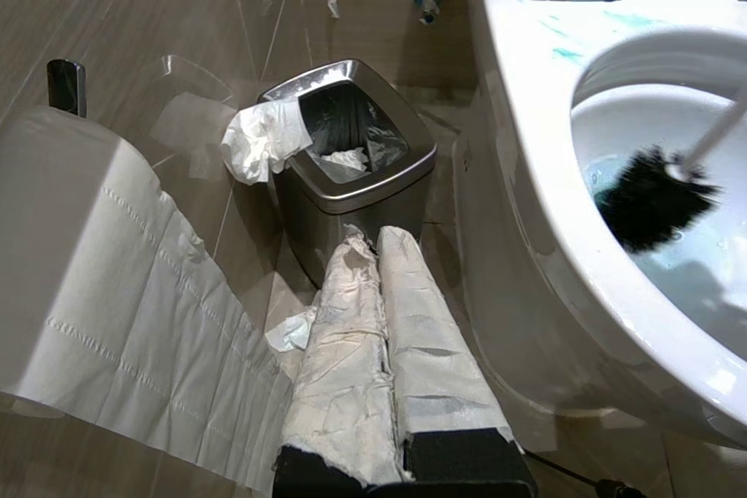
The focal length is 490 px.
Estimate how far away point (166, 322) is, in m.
0.236
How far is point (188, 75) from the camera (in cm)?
47.0
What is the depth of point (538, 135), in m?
0.447
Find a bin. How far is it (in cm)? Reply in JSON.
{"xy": [364, 186], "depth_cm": 58.9}
